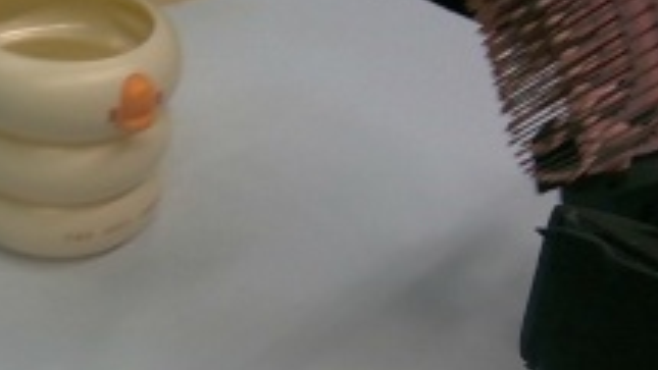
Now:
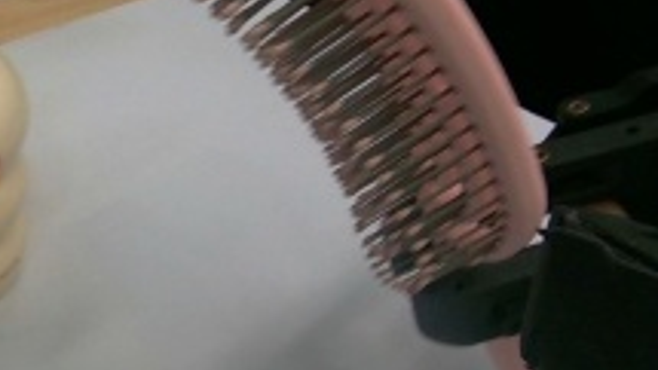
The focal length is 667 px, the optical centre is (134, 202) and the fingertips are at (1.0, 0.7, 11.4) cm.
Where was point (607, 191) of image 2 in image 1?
out of view
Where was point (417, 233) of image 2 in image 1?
[572, 132]
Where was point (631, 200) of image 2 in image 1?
out of view
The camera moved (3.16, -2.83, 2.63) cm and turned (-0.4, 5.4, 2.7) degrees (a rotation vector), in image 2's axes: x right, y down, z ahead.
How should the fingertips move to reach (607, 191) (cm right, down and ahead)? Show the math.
Same point in image 1: out of view, so can't triangulate
Depth by eye ≈ 18.6 cm
Right of the camera = (x - centre x) * depth / focal length = (607 - 134) * 18.6 / 667 = 13.2 cm
Down from the camera = (y - centre y) * depth / focal length = (191 - 202) * 18.6 / 667 = -0.3 cm
From the fingertips = (right, down, depth) - fingertips = (13.2, -0.3, 18.6) - (1.0, 0.7, 11.4) = (12.2, -1.0, 7.2) cm
Between the fingers? no
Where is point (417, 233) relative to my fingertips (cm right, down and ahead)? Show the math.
Same point in image 1: (572, 132)
Lens distortion: small
With the camera's turn undone = (572, 132) rotated by (0.4, -5.4, -2.7) degrees = (484, 113)
Shift in y = 113 - 233 = -120 px
Pixels from centre = 113 - 202 = -89 px
Depth = (focal length * move down - pixels from centre * move ahead) / shift = (667 * (-2.83) - (-89) * 2.63) / (-120) = (-1887.61 - (-234.07)) / (-120) = -1653.54 / (-120) = 13.8 cm
Right of the camera = (x - centre x) * depth / focal length = (417 - 134) * 13.8 / 667 = 5.9 cm
Down from the camera = (y - centre y) * depth / focal length = (233 - 202) * 13.8 / 667 = 0.6 cm
From the fingertips = (right, down, depth) - fingertips = (5.9, 0.6, 13.8) - (1.0, 0.7, 11.4) = (4.9, -0.1, 2.4) cm
Between the fingers? no
